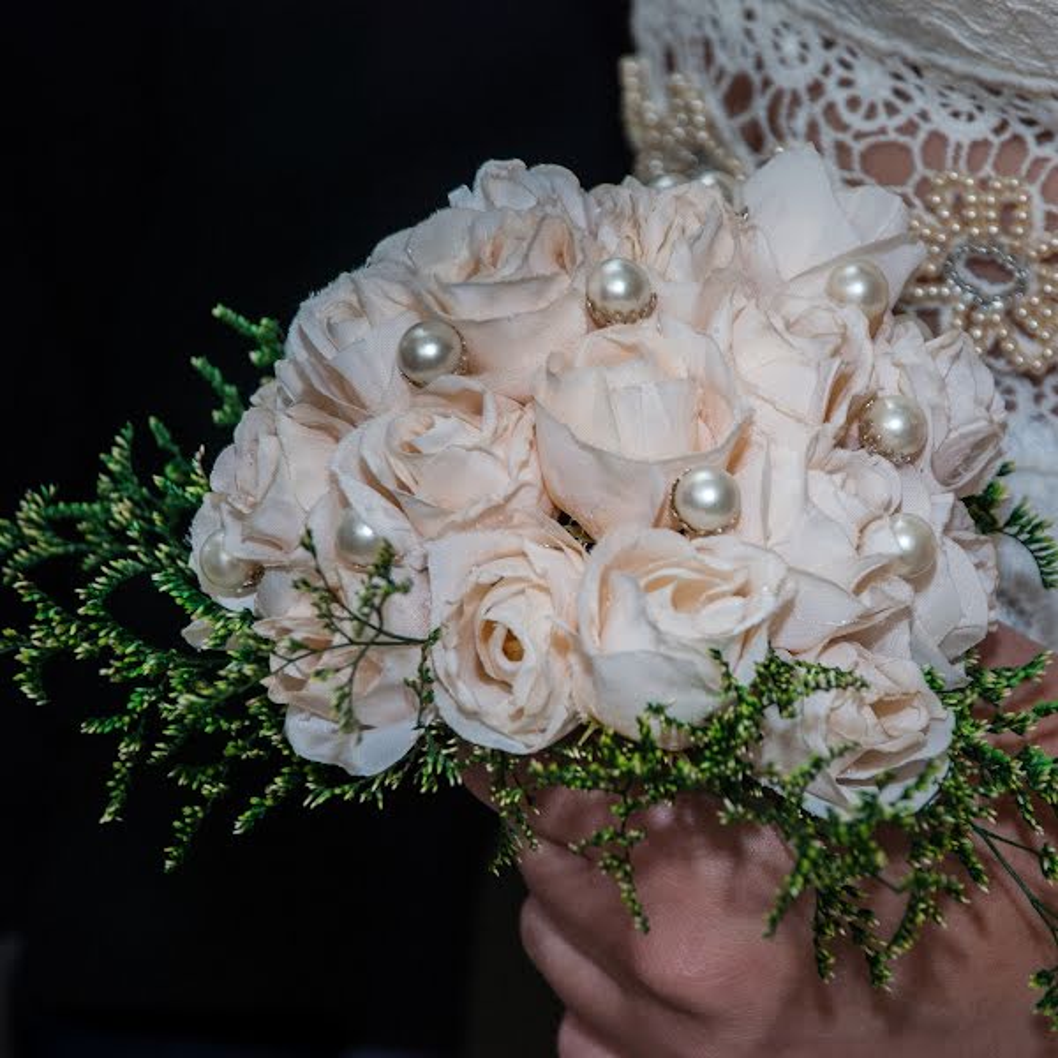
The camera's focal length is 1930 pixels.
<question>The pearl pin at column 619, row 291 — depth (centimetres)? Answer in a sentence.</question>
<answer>The camera is 34.6 centimetres from the pearl pin at column 619, row 291.</answer>
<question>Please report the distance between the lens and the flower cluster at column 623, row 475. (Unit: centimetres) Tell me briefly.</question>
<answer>Roughly 32.5 centimetres from the viewpoint.</answer>
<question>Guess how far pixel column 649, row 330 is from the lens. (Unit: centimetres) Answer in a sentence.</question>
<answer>The depth is 34.2 centimetres.</answer>
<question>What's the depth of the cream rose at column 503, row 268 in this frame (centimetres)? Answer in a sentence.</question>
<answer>The depth is 34.9 centimetres.</answer>
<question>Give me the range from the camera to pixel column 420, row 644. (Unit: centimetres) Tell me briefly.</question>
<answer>33.6 centimetres or so.</answer>
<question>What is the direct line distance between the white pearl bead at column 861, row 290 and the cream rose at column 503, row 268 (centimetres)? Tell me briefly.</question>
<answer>Roughly 6.9 centimetres in a straight line.</answer>
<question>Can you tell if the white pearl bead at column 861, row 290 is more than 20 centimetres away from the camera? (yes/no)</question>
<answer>yes</answer>
